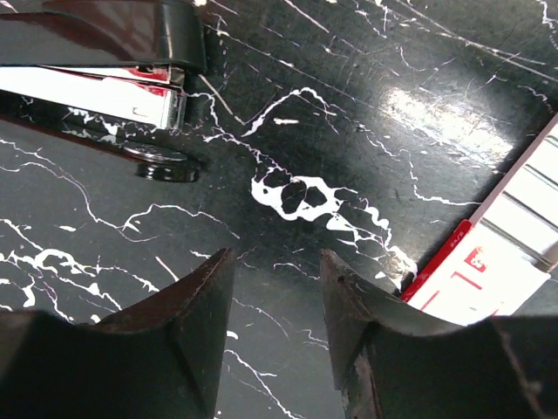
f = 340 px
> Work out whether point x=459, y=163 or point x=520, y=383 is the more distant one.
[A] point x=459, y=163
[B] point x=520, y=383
[A] point x=459, y=163
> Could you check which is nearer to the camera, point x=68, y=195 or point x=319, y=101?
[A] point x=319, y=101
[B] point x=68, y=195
[A] point x=319, y=101
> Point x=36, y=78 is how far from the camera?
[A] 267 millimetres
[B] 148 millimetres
[B] 148 millimetres
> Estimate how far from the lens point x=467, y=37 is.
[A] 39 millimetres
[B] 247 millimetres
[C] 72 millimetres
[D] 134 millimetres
[D] 134 millimetres
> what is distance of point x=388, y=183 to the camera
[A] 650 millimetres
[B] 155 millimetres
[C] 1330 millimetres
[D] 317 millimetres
[B] 155 millimetres
